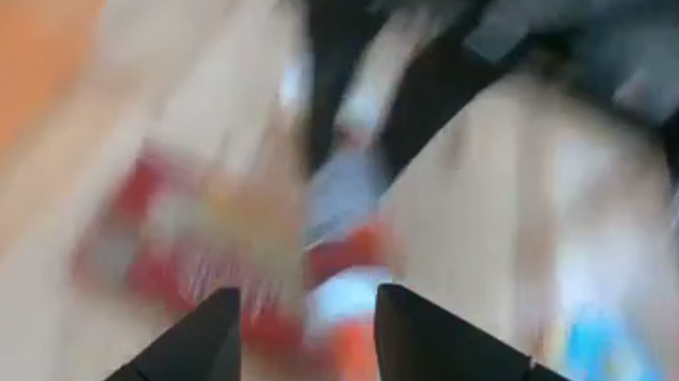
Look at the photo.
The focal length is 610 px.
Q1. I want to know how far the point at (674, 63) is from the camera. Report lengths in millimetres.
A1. Its depth is about 711 millimetres.

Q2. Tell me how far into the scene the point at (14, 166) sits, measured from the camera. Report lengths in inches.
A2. 13.6 inches, roughly.

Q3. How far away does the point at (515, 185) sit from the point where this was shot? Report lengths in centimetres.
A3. 56.1 centimetres.

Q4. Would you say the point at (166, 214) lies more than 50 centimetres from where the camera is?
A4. no

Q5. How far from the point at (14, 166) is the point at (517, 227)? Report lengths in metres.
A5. My estimate is 0.385 metres.

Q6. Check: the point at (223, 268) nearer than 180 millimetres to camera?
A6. no

